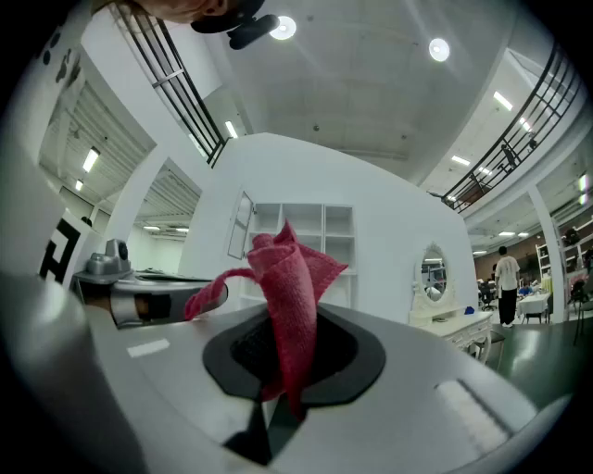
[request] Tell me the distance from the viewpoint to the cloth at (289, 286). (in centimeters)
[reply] 7.7 cm, roughly.
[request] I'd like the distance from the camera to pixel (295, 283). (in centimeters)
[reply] The depth is 7.8 cm.
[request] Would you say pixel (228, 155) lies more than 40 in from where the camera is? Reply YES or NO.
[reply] YES
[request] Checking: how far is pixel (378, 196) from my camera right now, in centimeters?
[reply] It's about 151.6 cm away.
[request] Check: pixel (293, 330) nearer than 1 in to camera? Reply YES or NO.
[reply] NO
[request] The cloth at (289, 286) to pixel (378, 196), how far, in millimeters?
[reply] It comes to 1779 mm.
